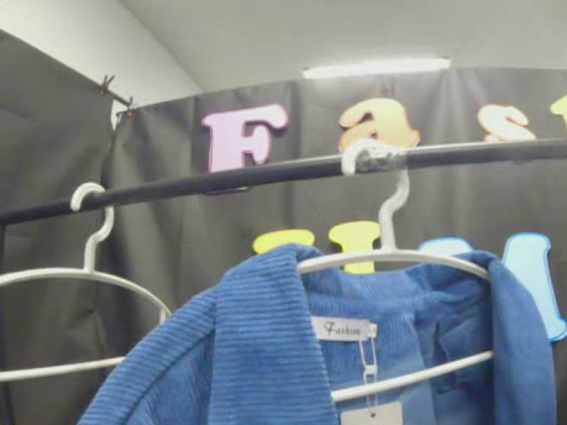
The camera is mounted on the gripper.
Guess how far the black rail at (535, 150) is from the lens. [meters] 0.261 m
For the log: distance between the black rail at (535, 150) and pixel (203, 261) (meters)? 0.917 m
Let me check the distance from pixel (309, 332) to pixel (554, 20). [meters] 3.084 m
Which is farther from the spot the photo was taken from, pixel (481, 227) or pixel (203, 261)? Pixel (203, 261)
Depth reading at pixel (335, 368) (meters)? 0.234 m
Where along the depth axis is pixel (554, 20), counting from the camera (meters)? 1.977 m
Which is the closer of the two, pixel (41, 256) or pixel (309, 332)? Pixel (309, 332)
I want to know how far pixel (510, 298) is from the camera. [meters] 0.264 m
